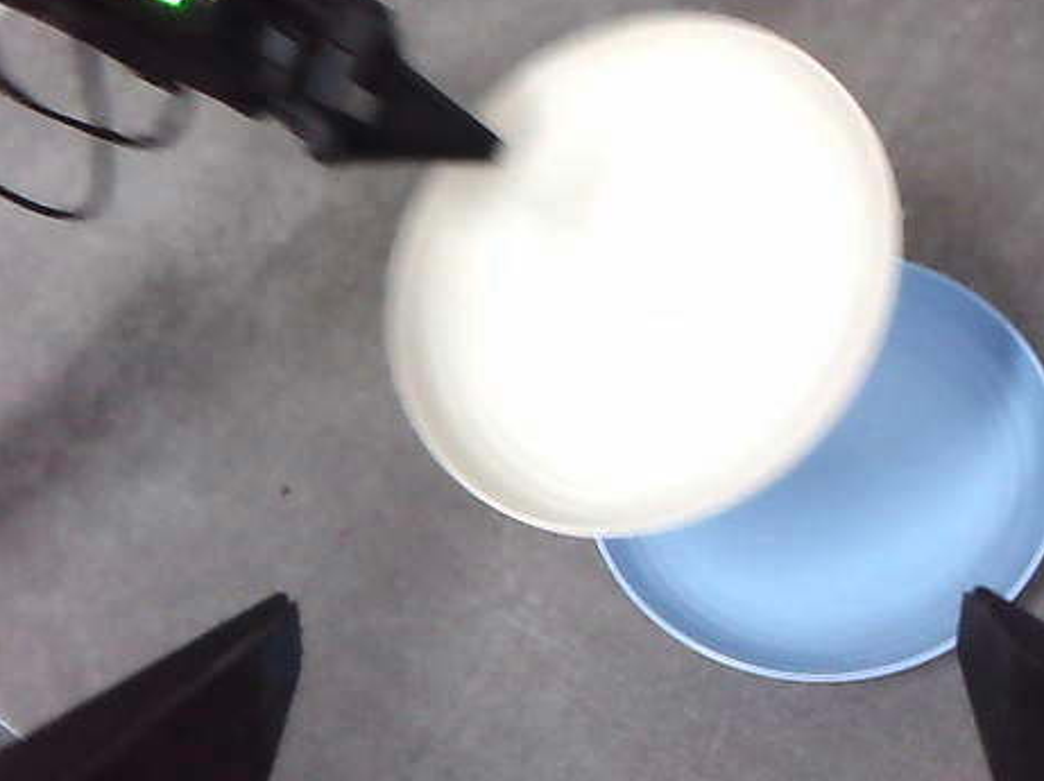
Prompt: Tell me whether the blue plate @ (834, 576) needs to go down or up in the image to reach the white plate @ (639, 304). Answer in JSON.
Response: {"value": "up"}

Prompt: Compared with the white plate @ (639, 304), is the blue plate @ (834, 576) further right or left in the photo? Answer in JSON.
Response: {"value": "right"}

Prompt: For grasp planning: is the width of the white plate @ (639, 304) less than 9.3 centimeters? Answer in JSON.
Response: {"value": false}

